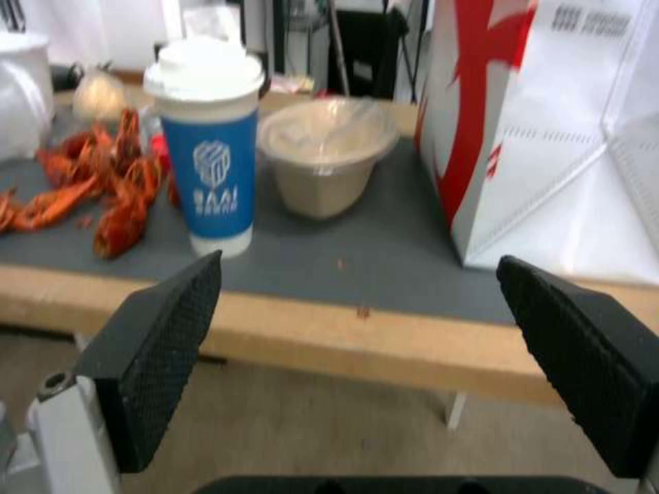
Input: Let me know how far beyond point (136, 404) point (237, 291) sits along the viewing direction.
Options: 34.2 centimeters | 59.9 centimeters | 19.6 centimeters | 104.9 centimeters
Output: 19.6 centimeters
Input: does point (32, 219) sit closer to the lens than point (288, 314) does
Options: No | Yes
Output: No
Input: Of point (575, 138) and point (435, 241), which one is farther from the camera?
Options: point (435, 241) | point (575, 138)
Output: point (435, 241)
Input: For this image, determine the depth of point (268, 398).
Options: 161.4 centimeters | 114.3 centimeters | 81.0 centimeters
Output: 114.3 centimeters
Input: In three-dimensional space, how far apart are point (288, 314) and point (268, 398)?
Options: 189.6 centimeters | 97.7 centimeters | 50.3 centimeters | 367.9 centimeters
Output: 97.7 centimeters
